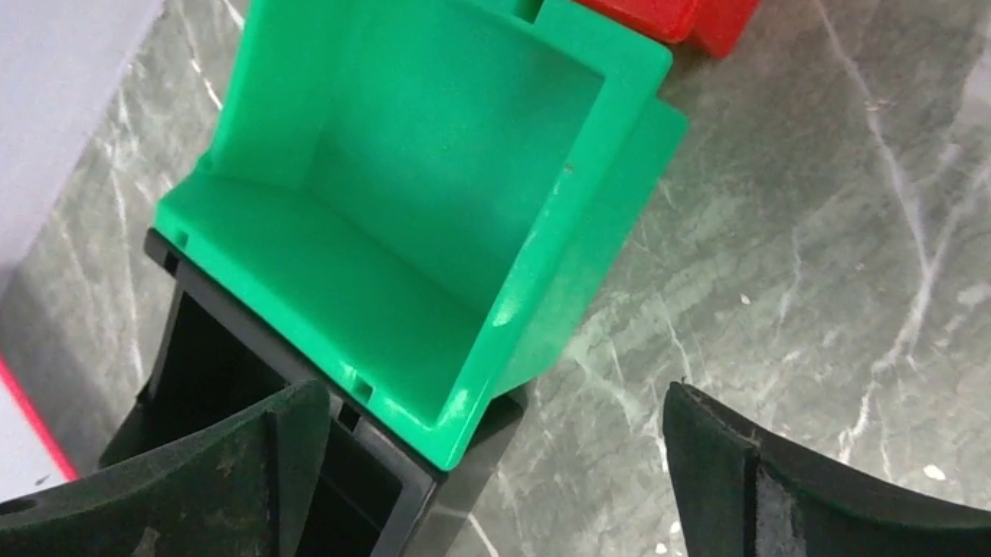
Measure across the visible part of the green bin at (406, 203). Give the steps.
Physical span ≈ 15.9 cm
Opposite edges: (232, 78), (598, 283)
Span in the image = √((598 - 232)² + (283 - 78)²) = 420 px
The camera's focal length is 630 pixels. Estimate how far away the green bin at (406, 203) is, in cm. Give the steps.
Depth = focal length · physical span / span in the image = 630 · 15.9 / 420 = 23.9 cm
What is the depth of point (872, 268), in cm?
18.6
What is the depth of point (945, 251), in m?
0.177
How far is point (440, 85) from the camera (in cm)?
24.2
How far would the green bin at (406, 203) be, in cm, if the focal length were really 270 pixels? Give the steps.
Depth = focal length · physical span / span in the image = 270 · 15.9 / 420 = 10.2 cm
